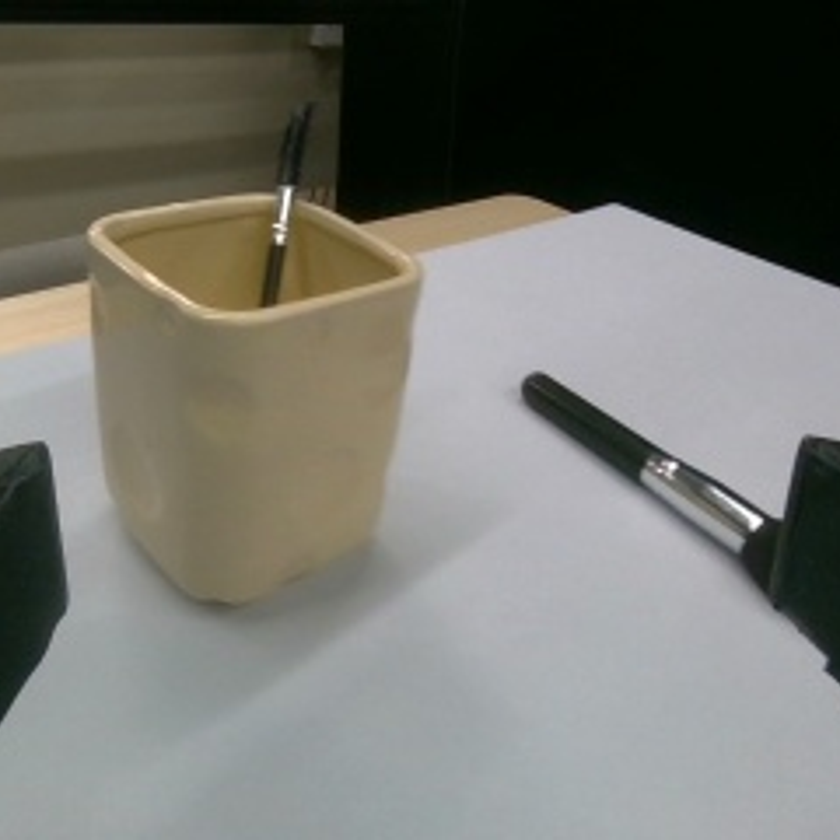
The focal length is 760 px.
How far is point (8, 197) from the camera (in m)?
1.409
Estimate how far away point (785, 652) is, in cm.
26.1
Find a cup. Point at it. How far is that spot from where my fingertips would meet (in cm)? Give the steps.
Where the fingertips would meet: pixel (408, 470), depth ≈ 11.4 cm
Cup: pixel (246, 393), depth ≈ 19.7 cm
Forward = object depth - fingertip depth = 19.7 - 11.4 = 8.3 cm
Right of the fingertips ≈ -3.5 cm
Down from the fingertips ≈ -1.4 cm
Total distance = sqrt(forward^2 + right^2 + down^2) = sqrt(8.3^2 + (-3.5)^2 + (-1.4)^2) = 9.1 cm
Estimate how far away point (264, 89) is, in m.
1.701
